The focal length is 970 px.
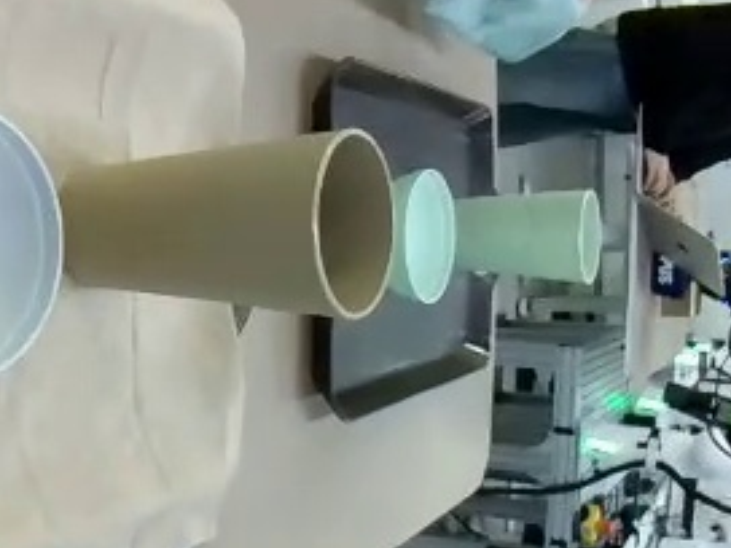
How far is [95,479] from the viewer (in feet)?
1.694

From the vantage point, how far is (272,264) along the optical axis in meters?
0.425

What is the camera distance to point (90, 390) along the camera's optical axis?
51.8 centimetres

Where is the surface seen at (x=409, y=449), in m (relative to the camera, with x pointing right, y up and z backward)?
(0.049, -0.183, -1.012)

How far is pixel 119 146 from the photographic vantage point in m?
0.549

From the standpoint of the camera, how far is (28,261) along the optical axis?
43.3 cm

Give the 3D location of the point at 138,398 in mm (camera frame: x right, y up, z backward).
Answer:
(-132, -72, -555)

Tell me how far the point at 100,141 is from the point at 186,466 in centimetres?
20.7

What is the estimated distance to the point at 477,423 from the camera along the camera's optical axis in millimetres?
1207

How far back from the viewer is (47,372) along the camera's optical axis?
19.21 inches

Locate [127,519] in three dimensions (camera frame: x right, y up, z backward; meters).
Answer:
(-0.136, -0.141, -0.537)

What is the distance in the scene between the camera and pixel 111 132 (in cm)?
54.3

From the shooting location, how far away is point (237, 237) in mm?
431
